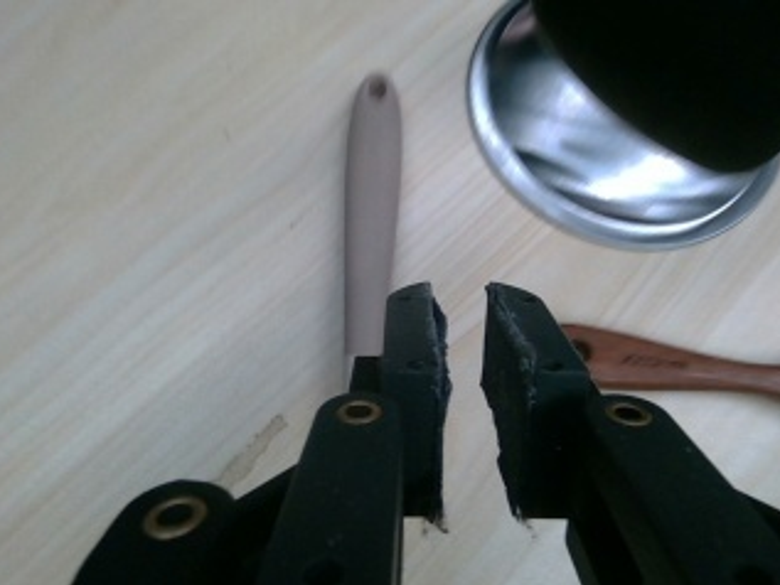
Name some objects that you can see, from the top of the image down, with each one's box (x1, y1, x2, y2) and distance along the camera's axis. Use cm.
- silver metal bowl: [468, 2, 778, 251], 22.6 cm
- beige handled utensil: [344, 74, 401, 359], 21.8 cm

